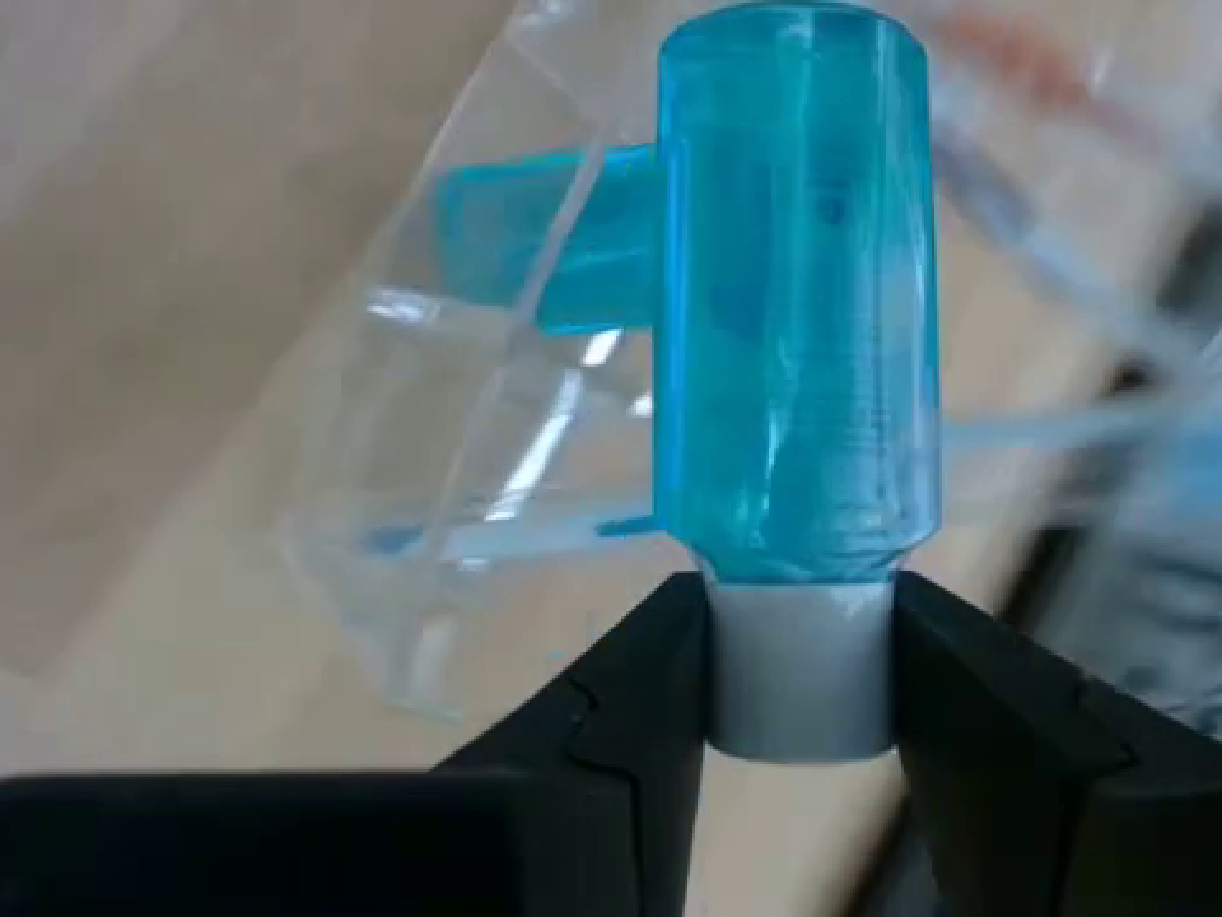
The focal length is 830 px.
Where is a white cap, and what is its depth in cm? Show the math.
Location: (800, 635)
Opposite edges: (711, 672), (889, 672)
Apparent size = 889 - 711 = 178 px
Real size ≈ 2.0 cm
Depth = focal length · real size / apparent size = 830 · 2.0 / 178 = 9.3 cm
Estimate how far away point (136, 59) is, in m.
0.144
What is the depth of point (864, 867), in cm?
34.2
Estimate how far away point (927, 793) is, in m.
0.087
